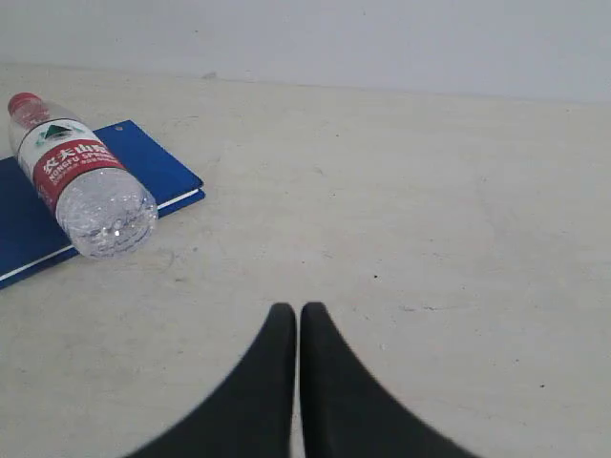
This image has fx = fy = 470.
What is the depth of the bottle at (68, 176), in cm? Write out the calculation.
Physical size ≈ 6.0 cm
Opposite edges: (43, 201), (103, 144)
Apparent size = √((103 - 43)² + (201 - 144)²) = 83 px
Depth = focal length · physical size / apparent size = 470 · 6.0 / 83 = 34.0 cm
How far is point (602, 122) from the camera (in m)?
0.571
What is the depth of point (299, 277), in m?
0.362
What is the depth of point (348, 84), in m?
0.650
